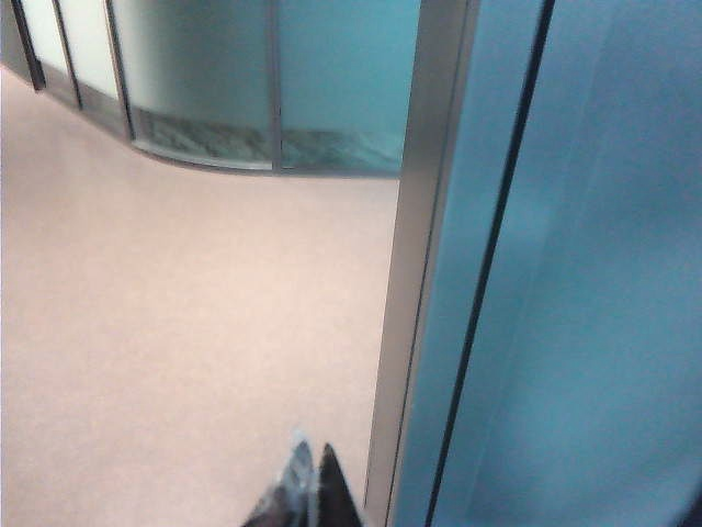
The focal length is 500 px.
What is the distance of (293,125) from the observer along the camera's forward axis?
7.723 feet

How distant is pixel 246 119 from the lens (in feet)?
7.604

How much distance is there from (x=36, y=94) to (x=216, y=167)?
5.476 ft

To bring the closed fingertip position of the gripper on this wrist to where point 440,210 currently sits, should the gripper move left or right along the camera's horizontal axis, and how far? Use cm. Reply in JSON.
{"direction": "right", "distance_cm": 4.4}

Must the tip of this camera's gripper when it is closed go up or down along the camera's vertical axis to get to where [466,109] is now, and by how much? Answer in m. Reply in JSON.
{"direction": "up", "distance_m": 0.097}

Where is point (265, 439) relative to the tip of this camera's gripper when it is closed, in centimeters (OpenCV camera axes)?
(-20.8, 36.4, 105.4)

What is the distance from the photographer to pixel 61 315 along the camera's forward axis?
57.44 inches

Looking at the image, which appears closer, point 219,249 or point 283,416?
point 283,416

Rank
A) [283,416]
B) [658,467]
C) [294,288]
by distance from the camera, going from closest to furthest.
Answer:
[658,467] < [283,416] < [294,288]

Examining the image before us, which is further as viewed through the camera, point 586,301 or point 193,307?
point 193,307

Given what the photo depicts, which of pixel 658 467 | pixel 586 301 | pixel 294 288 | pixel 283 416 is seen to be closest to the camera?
pixel 586 301

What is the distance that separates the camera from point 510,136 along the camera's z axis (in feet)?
0.644

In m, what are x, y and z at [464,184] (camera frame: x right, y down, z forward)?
(0.043, -0.033, 0.204)

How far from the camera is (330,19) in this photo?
2.114 metres

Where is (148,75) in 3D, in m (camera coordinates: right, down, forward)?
(-0.965, -0.864, 2.282)

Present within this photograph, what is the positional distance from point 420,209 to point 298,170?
228.9 cm

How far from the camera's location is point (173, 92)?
7.478 feet

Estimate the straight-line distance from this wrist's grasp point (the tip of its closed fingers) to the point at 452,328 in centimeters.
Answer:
15.8

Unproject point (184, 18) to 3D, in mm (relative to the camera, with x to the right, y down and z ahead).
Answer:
(-728, -1024, 2078)

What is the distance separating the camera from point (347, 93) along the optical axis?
2300 mm

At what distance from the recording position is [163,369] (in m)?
1.309

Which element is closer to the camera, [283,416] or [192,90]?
[283,416]

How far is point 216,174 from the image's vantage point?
2400 mm

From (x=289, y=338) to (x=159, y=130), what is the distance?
148.5 cm

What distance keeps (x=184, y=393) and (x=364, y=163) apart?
1.576 m

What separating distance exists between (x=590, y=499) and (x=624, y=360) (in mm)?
133

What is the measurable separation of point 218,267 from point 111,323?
400 mm
